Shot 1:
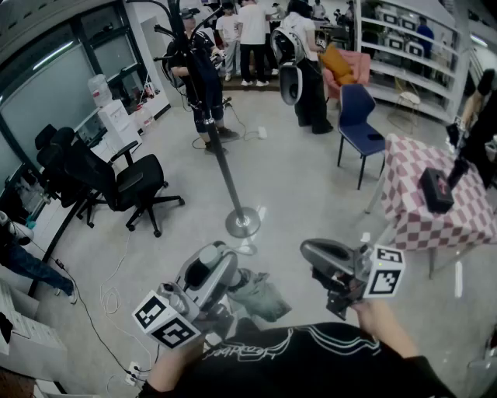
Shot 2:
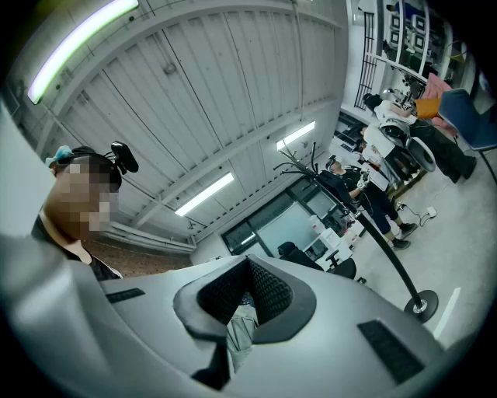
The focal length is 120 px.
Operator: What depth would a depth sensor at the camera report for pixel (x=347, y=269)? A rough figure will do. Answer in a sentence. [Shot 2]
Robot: Pixel (x=347, y=269) sits 1.0 m from the camera.
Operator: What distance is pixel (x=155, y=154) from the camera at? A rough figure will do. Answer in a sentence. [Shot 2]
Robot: In camera coordinates, pixel (x=155, y=154) has a depth of 1.3 m.
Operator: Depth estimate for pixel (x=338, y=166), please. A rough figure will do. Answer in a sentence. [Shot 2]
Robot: Relative to the camera, pixel (x=338, y=166) sits at a depth of 1.4 m.
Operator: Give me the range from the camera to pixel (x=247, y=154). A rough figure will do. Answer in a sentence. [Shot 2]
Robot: Seen from the camera, pixel (x=247, y=154) lies at a depth of 2.3 m.
